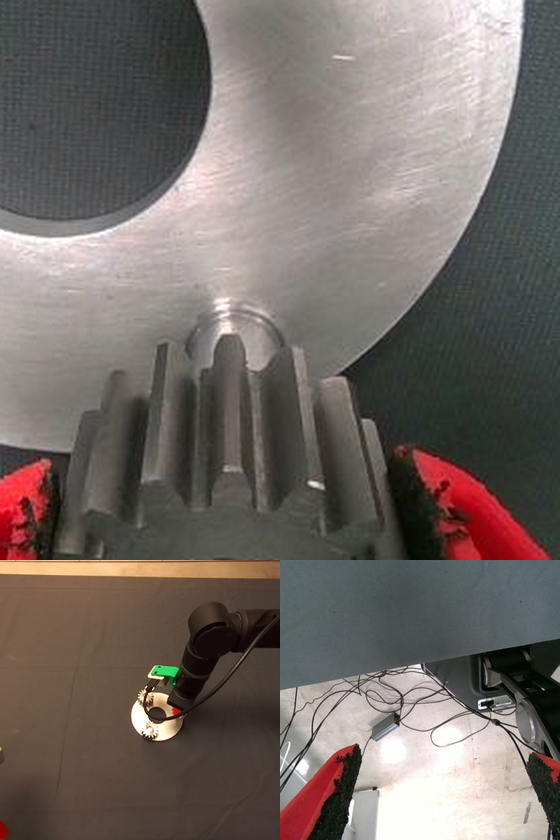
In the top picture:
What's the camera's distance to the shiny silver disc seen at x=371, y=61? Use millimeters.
The distance between the lens and the shiny silver disc seen at x=371, y=61 is 108 mm.
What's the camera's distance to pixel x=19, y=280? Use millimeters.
The distance between the lens and pixel x=19, y=280 is 119 mm.
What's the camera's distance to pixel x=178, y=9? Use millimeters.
The distance between the lens and pixel x=178, y=9 is 108 mm.
